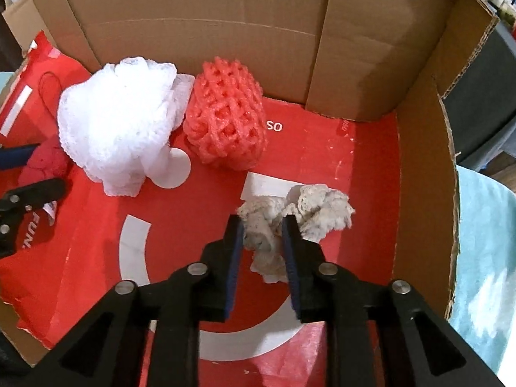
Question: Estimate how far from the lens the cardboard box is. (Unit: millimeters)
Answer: 113 mm

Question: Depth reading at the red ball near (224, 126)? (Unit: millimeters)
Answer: 118 mm

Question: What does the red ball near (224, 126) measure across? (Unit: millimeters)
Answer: 46 mm

